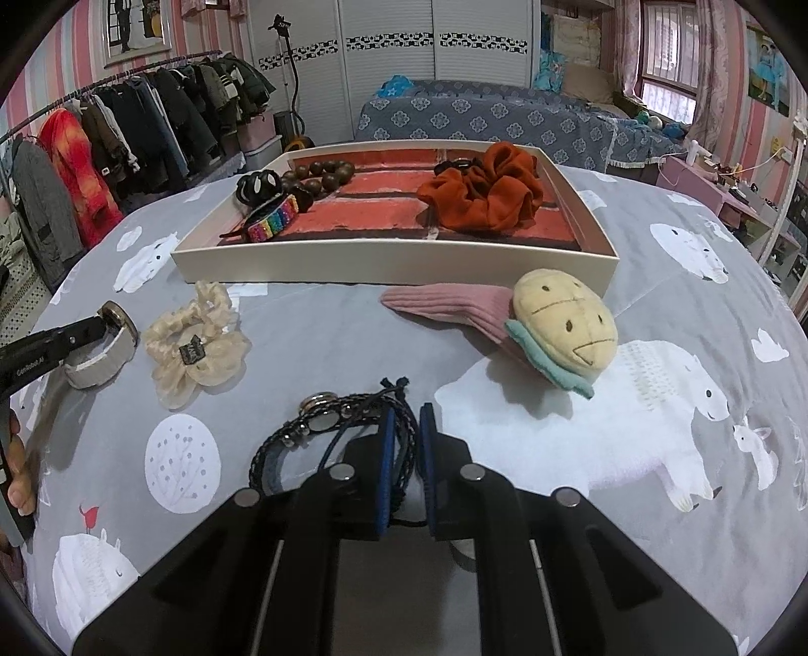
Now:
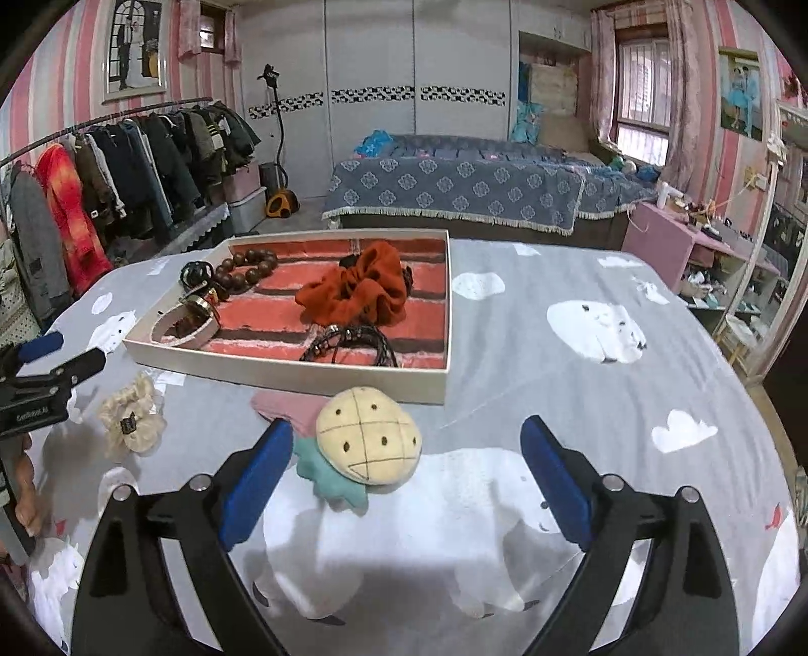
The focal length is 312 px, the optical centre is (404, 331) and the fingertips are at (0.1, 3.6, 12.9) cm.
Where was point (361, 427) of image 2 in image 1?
[578, 304]
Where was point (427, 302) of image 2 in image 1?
[542, 208]
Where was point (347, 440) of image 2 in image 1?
[568, 318]
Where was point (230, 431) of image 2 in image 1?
[362, 336]
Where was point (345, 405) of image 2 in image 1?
[549, 282]
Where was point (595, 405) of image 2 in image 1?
[710, 312]
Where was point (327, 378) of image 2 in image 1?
[490, 264]
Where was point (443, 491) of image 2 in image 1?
[634, 381]
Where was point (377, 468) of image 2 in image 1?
[600, 350]
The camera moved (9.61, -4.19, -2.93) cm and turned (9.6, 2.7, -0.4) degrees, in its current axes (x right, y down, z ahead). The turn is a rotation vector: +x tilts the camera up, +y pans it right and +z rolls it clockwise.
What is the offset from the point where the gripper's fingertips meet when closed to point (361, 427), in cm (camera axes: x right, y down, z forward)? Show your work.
In image 1: (578, 304)
Lens distortion: too large to triangulate
Depth ≈ 15.8 cm
Right of the camera ≈ -2.3 cm
Down from the camera ≈ 5.1 cm
From the fingertips = (right, down, depth) − fingertips = (-2.3, 5.1, 15.8) − (0.1, 3.6, 12.9) = (-2.4, 1.5, 2.9) cm
Would closing now pinch that exact spot? no
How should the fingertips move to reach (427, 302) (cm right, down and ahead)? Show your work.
In image 1: (542, 208)
Lens distortion: too large to triangulate
Depth ≈ 31.1 cm
Right of the camera = (x − centre x) × depth / focal length = (427 − 404) × 31.1 / 312 = 2.3 cm
Down from the camera = (y − centre y) × depth / focal length = (302 − 331) × 31.1 / 312 = -2.9 cm
From the fingertips = (right, down, depth) − fingertips = (2.3, -2.9, 31.1) − (0.1, 3.6, 12.9) = (2.2, -6.5, 18.2) cm
Would closing now pinch that exact spot? no
